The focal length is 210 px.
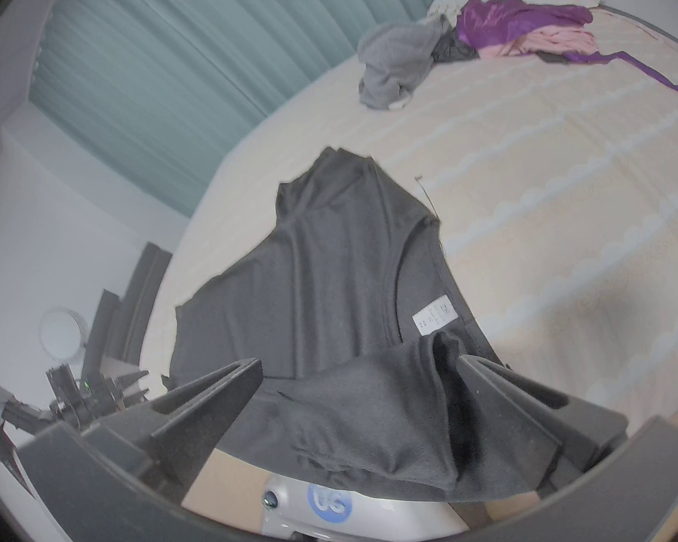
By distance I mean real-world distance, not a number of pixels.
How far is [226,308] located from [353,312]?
10.26 inches

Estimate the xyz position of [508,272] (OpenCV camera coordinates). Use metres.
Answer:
(0.128, 0.003, 0.135)

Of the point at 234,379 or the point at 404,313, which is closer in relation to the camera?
the point at 234,379

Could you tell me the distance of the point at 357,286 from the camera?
0.211 m

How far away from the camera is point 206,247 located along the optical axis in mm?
581

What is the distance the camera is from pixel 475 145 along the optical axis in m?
0.191

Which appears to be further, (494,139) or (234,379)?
(494,139)

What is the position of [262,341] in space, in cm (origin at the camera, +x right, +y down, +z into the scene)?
(-9.8, 9.0, 26.5)

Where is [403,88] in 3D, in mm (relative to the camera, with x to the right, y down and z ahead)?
(116, -338, 308)

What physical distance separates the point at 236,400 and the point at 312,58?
1710 millimetres

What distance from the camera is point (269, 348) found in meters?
0.252

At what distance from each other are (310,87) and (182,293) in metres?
1.041

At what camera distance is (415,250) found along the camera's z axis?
188 mm

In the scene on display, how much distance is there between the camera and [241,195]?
0.577 m

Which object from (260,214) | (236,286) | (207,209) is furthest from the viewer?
(207,209)

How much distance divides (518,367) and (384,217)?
0.181 m

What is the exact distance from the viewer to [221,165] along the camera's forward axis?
122.4cm

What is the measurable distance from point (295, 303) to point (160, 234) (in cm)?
261.7

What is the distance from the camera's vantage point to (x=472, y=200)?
0.173m

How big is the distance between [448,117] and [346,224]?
0.689 feet

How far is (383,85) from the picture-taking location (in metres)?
0.283

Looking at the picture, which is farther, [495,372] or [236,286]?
[236,286]

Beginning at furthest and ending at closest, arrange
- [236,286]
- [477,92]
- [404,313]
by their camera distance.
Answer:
[236,286], [477,92], [404,313]
